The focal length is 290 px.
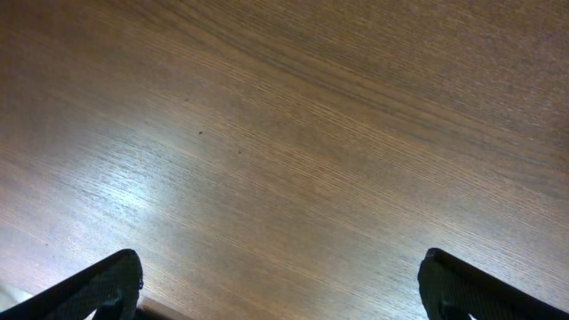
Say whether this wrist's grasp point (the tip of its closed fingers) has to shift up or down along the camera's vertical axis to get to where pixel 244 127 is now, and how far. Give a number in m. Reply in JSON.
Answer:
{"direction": "up", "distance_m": 0.064}

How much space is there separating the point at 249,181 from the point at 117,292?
0.650 ft

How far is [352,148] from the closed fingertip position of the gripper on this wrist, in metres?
0.174

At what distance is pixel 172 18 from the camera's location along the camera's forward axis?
24.8 cm

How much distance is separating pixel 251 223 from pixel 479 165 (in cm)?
21.2

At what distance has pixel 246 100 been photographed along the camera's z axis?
257mm

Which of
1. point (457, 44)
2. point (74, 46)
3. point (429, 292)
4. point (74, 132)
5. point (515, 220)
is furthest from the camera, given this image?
point (74, 132)

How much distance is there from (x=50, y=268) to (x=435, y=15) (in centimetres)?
49.8

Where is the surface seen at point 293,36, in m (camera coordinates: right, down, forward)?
(0.007, -0.102, 0.236)

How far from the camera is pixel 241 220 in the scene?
11.51 inches

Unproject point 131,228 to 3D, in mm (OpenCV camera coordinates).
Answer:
(-172, 76, 319)

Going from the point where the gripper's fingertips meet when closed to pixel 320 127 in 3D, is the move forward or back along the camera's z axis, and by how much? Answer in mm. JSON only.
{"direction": "forward", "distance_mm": 157}

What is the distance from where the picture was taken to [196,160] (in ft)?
0.924

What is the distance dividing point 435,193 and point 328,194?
0.093m

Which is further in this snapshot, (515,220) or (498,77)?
(515,220)

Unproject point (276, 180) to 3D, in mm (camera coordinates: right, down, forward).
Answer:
(-8, 19, 274)

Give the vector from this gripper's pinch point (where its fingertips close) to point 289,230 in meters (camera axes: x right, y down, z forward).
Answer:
(0.004, 0.035, 0.191)

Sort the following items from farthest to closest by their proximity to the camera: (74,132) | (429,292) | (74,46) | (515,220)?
(74,132)
(74,46)
(515,220)
(429,292)

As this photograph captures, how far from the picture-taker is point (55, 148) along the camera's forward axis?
0.306 m

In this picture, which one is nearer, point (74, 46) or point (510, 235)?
point (510, 235)

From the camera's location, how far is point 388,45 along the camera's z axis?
226mm

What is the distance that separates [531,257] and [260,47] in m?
0.299

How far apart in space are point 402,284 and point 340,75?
0.684 ft

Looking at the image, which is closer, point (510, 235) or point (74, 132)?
point (510, 235)

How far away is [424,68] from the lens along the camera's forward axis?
0.226 metres

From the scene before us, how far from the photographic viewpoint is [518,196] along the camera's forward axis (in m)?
0.240

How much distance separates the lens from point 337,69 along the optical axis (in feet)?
0.777
